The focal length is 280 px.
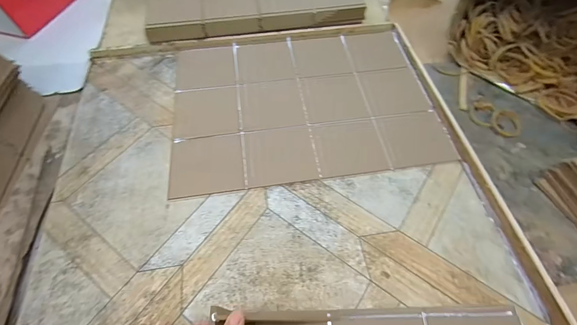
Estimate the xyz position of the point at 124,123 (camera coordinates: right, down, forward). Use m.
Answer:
(-0.276, -0.066, 0.478)

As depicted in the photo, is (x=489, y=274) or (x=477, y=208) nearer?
(x=489, y=274)

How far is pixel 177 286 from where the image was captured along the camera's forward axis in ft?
1.137

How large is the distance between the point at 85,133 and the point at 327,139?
15.56 inches

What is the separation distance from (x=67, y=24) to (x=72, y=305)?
625mm

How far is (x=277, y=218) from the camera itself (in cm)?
39.0

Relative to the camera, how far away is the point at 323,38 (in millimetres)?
578

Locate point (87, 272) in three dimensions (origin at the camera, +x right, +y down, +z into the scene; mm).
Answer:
(-250, 137, 355)

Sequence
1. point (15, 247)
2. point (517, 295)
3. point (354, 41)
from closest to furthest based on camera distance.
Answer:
point (517, 295) → point (15, 247) → point (354, 41)

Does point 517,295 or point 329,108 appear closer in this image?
point 517,295

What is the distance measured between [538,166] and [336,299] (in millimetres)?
359

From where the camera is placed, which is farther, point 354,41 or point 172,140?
point 354,41

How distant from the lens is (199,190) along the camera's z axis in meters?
0.408

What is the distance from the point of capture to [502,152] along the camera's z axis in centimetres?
44.3

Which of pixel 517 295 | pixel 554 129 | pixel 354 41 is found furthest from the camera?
pixel 354 41

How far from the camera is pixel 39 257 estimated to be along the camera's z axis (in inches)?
14.43

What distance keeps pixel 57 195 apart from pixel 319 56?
487 millimetres

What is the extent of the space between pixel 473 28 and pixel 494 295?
17.09 inches

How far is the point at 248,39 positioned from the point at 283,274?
17.63 inches

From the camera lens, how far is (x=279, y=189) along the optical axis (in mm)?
412

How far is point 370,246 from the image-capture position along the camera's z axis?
37.0 cm

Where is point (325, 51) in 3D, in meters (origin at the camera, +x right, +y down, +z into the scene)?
(0.073, -0.218, 0.558)

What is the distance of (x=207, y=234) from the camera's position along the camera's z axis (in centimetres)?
37.9
